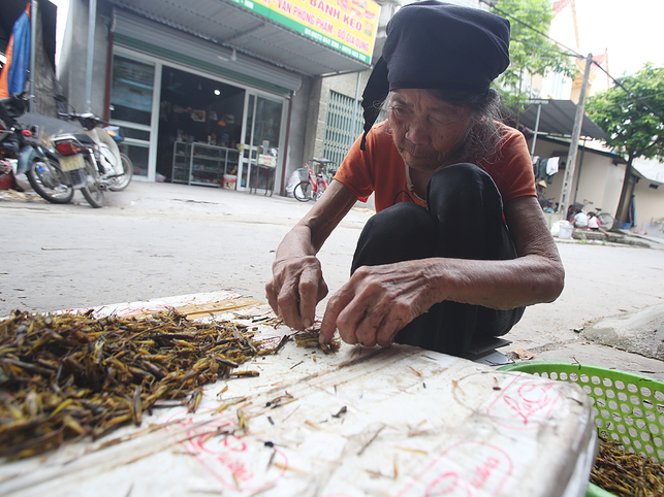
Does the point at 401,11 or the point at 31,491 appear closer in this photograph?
the point at 31,491

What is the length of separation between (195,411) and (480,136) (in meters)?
1.25

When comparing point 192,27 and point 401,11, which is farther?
point 192,27

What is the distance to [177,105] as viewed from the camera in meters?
11.4

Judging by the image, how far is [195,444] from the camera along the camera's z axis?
1.94 ft

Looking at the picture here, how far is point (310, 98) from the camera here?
1092cm

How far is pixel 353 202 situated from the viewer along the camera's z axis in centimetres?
179

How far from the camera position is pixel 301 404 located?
73 cm

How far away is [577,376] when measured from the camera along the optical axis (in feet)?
4.10

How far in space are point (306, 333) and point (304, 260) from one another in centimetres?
22

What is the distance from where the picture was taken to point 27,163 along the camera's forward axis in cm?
434

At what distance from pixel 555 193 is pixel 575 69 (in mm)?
6822

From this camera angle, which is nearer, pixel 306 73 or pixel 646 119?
pixel 306 73

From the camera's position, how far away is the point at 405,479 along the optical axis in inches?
21.2

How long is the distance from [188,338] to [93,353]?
273 millimetres

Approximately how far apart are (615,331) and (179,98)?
1221 centimetres

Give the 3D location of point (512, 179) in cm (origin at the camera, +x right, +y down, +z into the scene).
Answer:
(62, -24, 136)

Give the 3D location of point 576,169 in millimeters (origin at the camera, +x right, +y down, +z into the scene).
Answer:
(11421, -3689, 18592)

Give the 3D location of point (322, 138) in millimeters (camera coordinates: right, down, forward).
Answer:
(-261, -3055, 10919)

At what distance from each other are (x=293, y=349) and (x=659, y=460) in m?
1.13

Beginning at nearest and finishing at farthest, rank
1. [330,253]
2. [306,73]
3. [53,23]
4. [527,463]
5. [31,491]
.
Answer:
[31,491], [527,463], [330,253], [53,23], [306,73]

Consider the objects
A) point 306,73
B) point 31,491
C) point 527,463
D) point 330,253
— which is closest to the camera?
point 31,491

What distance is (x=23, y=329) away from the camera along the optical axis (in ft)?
2.44
